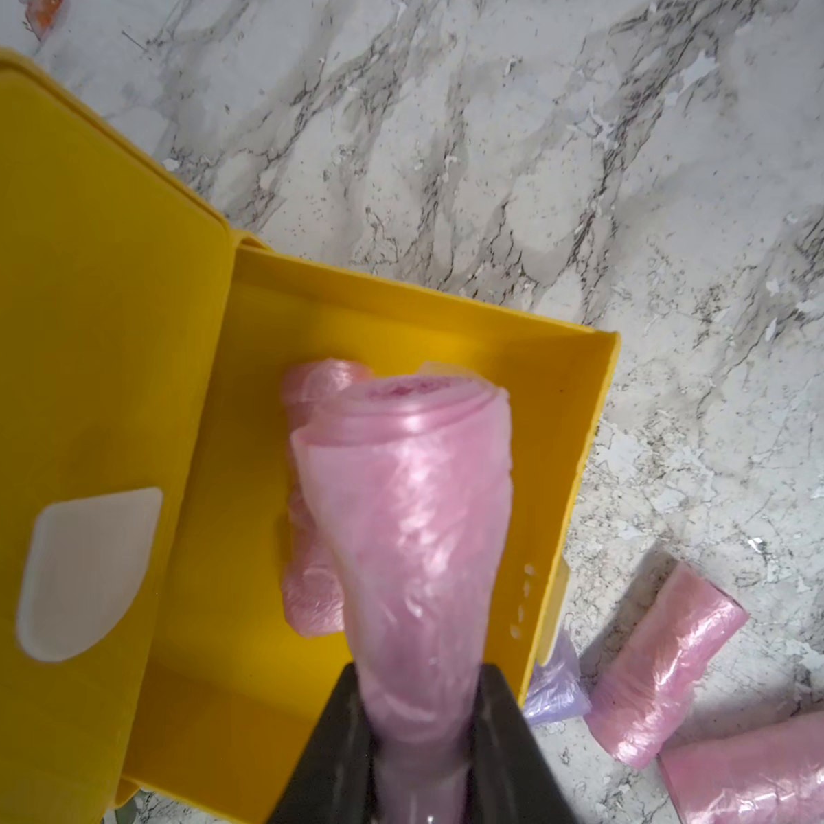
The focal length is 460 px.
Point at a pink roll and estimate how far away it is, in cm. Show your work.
Pixel: (693, 619)
Opposite edges: (606, 750), (716, 588)
Apparent size = √((716 − 606)² + (750 − 588)²) = 196 px
True size ≈ 9.7 cm
Distance from the camera = focal length × true size ÷ apparent size = 460 × 9.7 ÷ 196 = 22.8 cm
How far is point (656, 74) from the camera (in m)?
0.26
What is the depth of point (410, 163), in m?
0.29
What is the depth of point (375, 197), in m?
0.29
